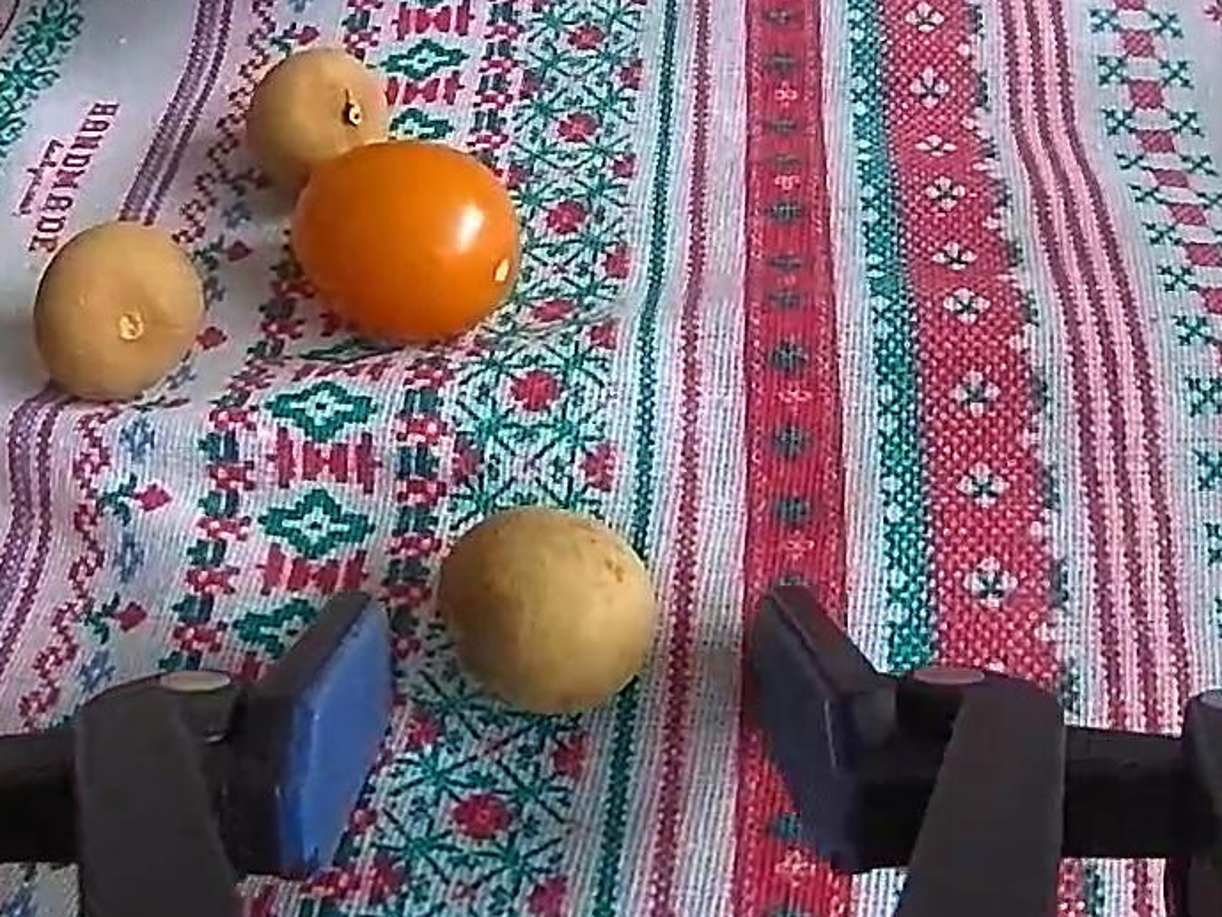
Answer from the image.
If this photo were printed on thin paper, held up to a light and viewed from the back, on which side would the orange tomato at pixel (401,235) be: left or right? Answer in JSON.
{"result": "right"}

Someone directly behind the camera, looking where it looks, wants to face the orange tomato at pixel (401,235). Should they turn right or left? Answer in JSON.
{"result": "left"}

